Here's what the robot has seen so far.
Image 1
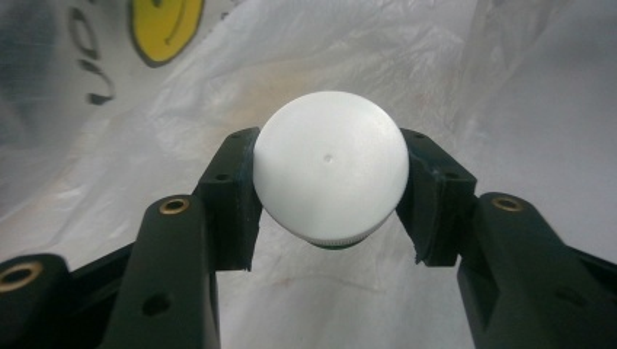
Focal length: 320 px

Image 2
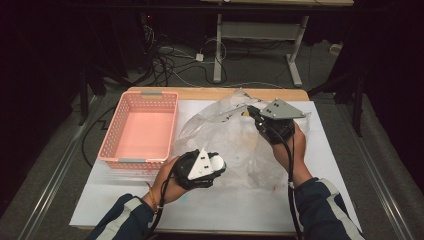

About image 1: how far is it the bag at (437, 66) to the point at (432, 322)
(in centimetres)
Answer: ~20.5 cm.
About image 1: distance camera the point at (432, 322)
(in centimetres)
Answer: ~16.9 cm.
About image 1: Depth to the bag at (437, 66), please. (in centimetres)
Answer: ~27.1 cm.
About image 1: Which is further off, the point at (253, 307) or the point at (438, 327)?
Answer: The point at (253, 307).
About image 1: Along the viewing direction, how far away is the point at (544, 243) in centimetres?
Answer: ~6.2 cm.
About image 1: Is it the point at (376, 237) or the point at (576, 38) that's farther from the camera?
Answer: The point at (576, 38).
